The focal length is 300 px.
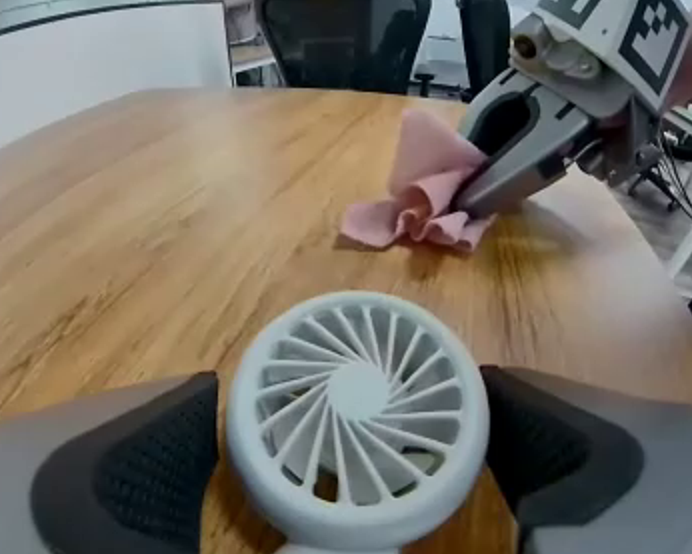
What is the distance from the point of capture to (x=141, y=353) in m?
0.126

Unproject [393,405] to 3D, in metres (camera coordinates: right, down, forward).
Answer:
(0.014, 0.039, 0.090)

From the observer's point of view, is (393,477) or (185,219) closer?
(393,477)

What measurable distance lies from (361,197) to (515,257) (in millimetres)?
120

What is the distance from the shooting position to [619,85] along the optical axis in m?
0.108

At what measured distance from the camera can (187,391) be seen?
3.78 inches

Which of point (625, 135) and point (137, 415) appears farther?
point (625, 135)

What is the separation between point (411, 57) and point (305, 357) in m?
0.953

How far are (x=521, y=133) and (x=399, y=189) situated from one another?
0.088 metres

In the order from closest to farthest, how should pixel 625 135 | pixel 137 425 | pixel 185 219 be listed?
1. pixel 137 425
2. pixel 625 135
3. pixel 185 219

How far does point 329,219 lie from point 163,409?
15.5 centimetres

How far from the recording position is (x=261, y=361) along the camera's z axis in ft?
0.316

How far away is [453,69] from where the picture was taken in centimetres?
327.7

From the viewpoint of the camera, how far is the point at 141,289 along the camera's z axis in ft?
0.505

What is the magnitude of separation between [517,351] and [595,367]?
0.042 metres

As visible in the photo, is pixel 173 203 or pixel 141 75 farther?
pixel 141 75

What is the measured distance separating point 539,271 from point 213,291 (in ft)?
0.628

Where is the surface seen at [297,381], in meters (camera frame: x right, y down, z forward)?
(-0.015, 0.033, 0.095)

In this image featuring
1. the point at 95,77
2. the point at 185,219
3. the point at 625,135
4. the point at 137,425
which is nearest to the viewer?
the point at 137,425

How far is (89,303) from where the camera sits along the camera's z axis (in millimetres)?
144

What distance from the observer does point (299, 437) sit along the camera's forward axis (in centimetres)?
8.3

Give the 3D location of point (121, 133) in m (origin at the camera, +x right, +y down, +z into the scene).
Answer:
(-0.351, -0.210, 0.372)

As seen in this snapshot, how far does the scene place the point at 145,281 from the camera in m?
0.159
